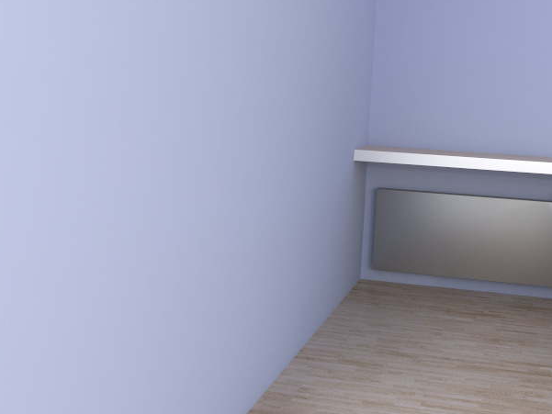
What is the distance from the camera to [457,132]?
15.8ft

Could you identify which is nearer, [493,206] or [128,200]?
[128,200]

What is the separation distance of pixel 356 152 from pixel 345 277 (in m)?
0.71

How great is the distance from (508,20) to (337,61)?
1.34m

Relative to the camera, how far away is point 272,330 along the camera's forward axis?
3175 millimetres

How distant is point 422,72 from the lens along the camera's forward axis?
15.9 feet

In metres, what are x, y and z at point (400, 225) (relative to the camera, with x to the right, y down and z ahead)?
(0.76, 0.11, 4.91)

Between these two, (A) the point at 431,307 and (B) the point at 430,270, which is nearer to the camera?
(A) the point at 431,307

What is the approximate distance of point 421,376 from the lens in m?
3.37

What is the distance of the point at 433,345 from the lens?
12.5ft

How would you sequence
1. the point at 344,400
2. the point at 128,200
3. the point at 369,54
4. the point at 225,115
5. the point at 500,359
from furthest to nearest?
the point at 369,54
the point at 500,359
the point at 344,400
the point at 225,115
the point at 128,200

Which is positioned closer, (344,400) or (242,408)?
(242,408)

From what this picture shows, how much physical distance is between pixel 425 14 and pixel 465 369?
7.43 feet

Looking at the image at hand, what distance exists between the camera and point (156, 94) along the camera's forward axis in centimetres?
197

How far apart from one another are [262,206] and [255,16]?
2.19 ft

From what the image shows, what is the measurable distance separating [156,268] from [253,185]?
785 mm

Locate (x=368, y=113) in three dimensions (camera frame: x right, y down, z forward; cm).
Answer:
(56, -57, 492)

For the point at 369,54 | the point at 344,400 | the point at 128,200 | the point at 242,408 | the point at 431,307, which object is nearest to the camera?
the point at 128,200

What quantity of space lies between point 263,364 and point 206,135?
1123 millimetres

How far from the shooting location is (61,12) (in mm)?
1538

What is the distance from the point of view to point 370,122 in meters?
4.97

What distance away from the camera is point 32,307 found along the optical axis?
1.53 m

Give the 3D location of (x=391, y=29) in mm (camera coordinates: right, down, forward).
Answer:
(698, -1069, 4858)
